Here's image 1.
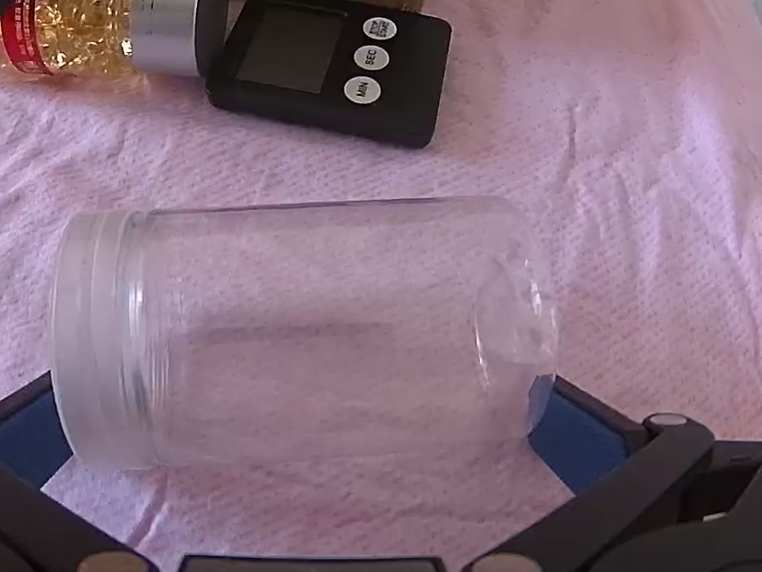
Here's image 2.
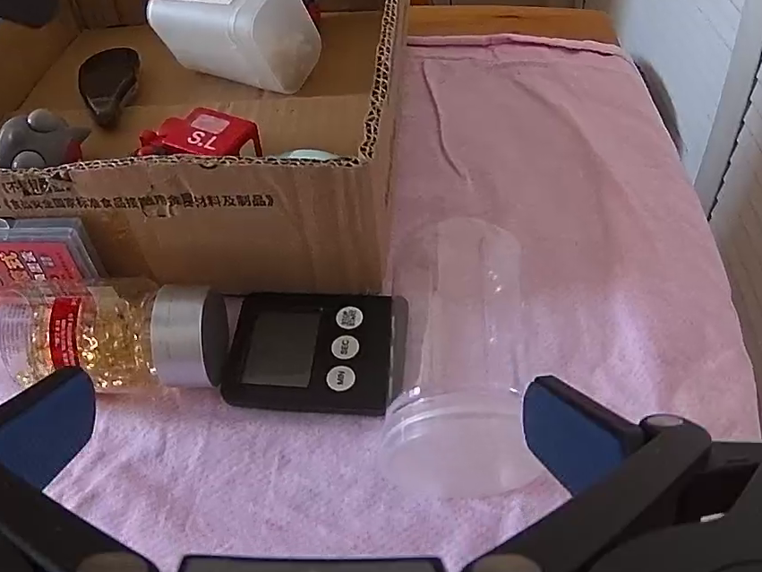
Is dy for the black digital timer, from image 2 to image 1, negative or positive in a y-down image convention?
Negative.
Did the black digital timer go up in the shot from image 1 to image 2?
No.
